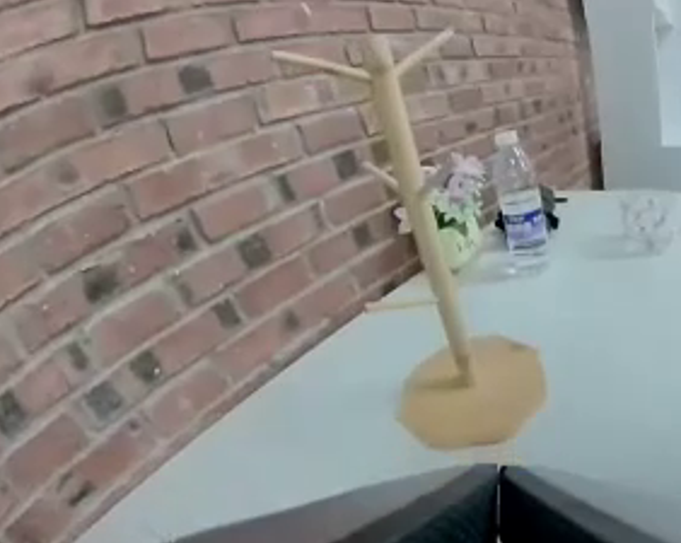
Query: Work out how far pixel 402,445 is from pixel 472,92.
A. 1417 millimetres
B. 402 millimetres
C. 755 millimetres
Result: C.
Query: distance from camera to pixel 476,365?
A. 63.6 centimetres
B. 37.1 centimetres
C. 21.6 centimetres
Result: B.
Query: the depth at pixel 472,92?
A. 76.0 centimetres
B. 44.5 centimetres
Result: A.
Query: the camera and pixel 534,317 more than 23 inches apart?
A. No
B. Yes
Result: A.
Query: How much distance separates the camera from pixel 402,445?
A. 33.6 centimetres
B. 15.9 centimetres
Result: A.
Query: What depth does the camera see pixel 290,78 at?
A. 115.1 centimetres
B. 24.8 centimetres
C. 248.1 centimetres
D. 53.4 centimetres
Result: D.
